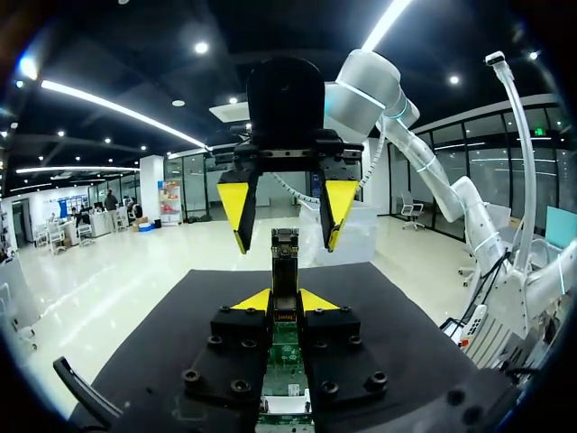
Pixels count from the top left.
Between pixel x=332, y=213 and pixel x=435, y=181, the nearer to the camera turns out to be pixel x=332, y=213.
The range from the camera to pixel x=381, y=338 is 29 centimeters.
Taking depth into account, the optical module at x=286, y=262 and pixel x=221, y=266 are 270 centimeters apart.
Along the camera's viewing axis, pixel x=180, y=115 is 296 centimeters out.
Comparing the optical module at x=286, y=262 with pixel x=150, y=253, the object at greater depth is pixel x=150, y=253.
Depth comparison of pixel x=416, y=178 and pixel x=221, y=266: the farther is pixel x=416, y=178.
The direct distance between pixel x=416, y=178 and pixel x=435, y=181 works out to 507 centimeters.
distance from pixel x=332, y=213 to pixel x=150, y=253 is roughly 396 centimeters
